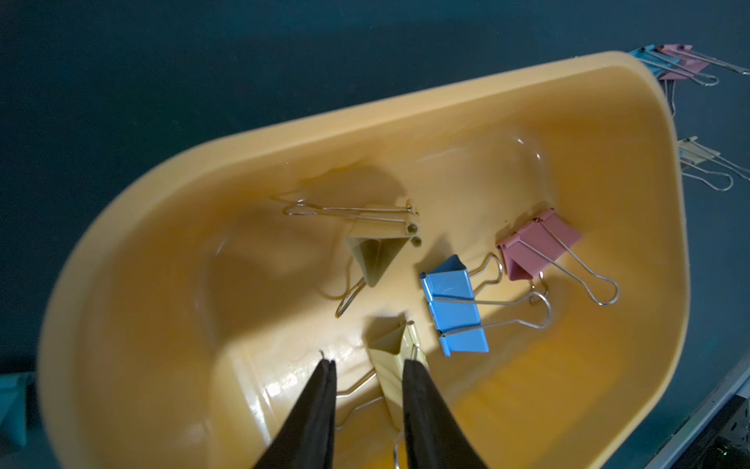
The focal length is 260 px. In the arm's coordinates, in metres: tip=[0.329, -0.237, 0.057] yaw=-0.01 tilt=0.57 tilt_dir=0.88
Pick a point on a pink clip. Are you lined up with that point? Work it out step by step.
Pink clip: at (524, 262)
Where the gripper would land: (340, 329)
Gap right in the image ~ 0.118 m
Gap up in the image ~ 0.027 m
Image right, in the arm's axes = (cos(yaw), sin(yaw)) = (cos(-0.01), sin(-0.01)) = (1.000, -0.010)
Image up, in the arm's axes = (-sin(yaw), cos(yaw)) = (0.010, 1.000)
Move = gap right * image right + gap up * image up = 0.118 * (1.000, -0.010) + 0.027 * (0.010, 1.000) = (0.118, 0.026) m
Goal = tip + move = (0.329, -0.237) + (0.118, 0.026) = (0.447, -0.211) m
Distance to move = sqrt(0.118**2 + 0.026**2) = 0.121 m
Lined up (within 0.02 m)? 0.121 >= 0.02, so no
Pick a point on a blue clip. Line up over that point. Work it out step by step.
Blue clip: at (660, 64)
Where the gripper would land: (340, 329)
Gap right in the image ~ 0.271 m
Gap up in the image ~ 0.173 m
Image right, in the arm's axes = (cos(yaw), sin(yaw)) = (cos(-0.01), sin(-0.01)) = (1.000, -0.010)
Image up, in the arm's axes = (-sin(yaw), cos(yaw)) = (0.010, 1.000)
Move = gap right * image right + gap up * image up = 0.271 * (1.000, -0.010) + 0.173 * (0.010, 1.000) = (0.273, 0.170) m
Goal = tip + move = (0.329, -0.237) + (0.273, 0.170) = (0.602, -0.067) m
Distance to move = sqrt(0.273**2 + 0.170**2) = 0.322 m
Lined up before moving (within 0.02 m)? 0.322 >= 0.02, so no
